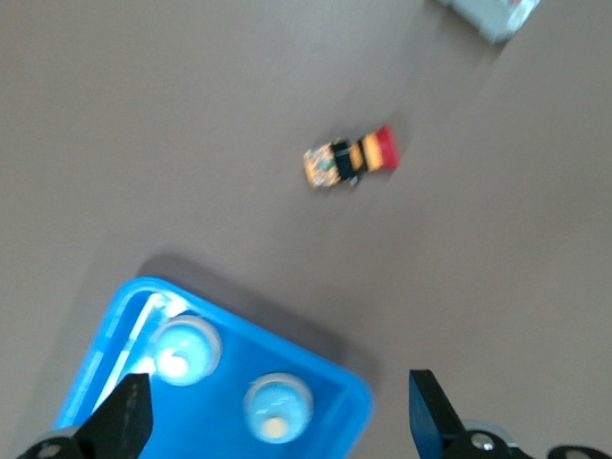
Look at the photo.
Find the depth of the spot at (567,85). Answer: It's about 15 in away.
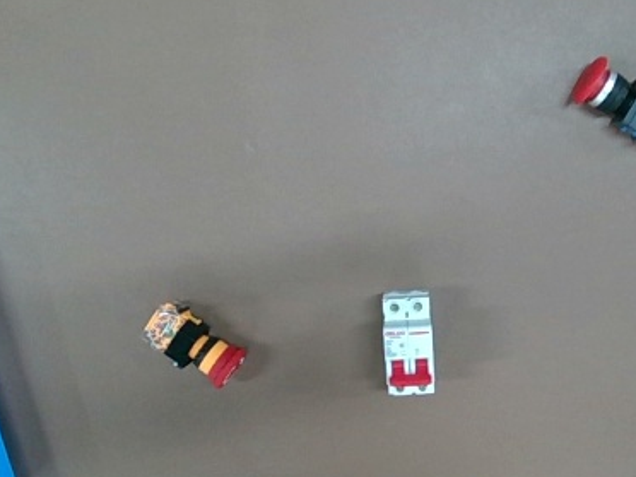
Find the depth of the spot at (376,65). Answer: It's about 20 in away.
